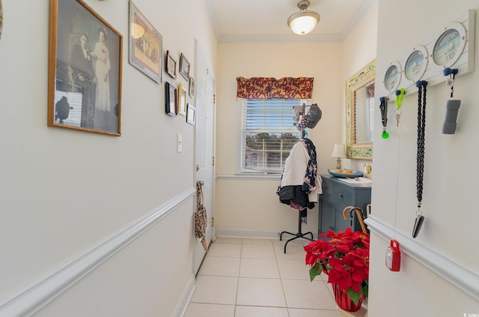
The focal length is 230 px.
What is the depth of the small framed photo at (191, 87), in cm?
189.3
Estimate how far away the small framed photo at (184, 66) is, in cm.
165.5
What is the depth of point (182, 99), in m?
1.608
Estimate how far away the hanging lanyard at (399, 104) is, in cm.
86.5
